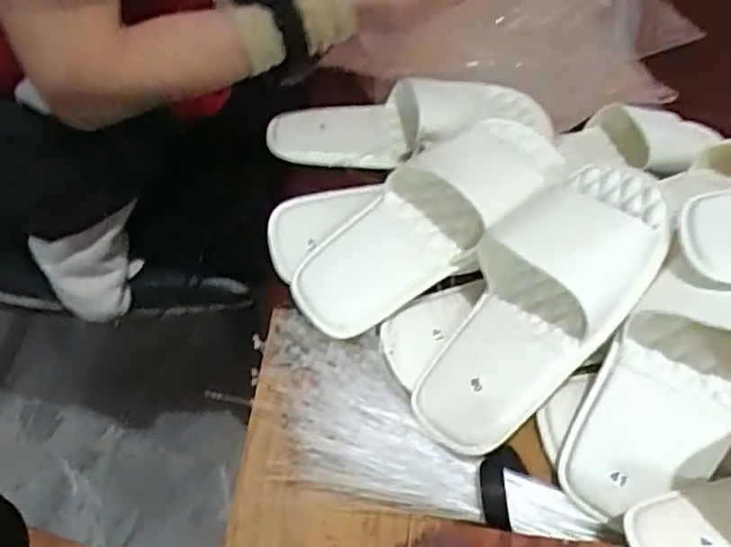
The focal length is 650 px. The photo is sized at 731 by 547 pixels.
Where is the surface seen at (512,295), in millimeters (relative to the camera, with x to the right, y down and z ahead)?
(105, 16, 465)

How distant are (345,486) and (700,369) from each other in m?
0.241

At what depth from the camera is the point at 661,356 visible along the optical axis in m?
0.427

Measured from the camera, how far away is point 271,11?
1.879 feet

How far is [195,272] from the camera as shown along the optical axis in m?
0.742

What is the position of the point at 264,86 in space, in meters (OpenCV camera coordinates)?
(-0.099, -0.182, 0.634)

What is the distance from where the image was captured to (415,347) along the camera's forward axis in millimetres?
481

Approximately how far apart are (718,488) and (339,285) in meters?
0.283

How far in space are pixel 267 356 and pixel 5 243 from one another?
0.414m

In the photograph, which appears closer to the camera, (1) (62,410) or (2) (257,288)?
(2) (257,288)

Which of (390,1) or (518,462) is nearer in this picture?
(518,462)

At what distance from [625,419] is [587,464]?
0.037 m

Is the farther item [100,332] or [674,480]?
[100,332]

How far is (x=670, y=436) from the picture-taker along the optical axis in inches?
15.67

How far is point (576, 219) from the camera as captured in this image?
0.453 m

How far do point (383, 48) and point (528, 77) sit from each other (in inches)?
6.32

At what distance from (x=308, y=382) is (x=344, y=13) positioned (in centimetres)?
31.2

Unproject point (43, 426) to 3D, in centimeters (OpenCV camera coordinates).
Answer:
(-55.3, 26.4, 111.7)

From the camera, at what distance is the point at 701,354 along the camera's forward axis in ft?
1.377

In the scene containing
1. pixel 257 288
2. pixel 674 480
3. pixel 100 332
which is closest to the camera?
pixel 674 480

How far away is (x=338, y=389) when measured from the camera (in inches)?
17.15

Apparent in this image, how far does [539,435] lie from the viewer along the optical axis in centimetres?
45.3

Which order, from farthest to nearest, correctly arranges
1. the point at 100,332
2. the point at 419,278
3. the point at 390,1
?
the point at 100,332 → the point at 390,1 → the point at 419,278
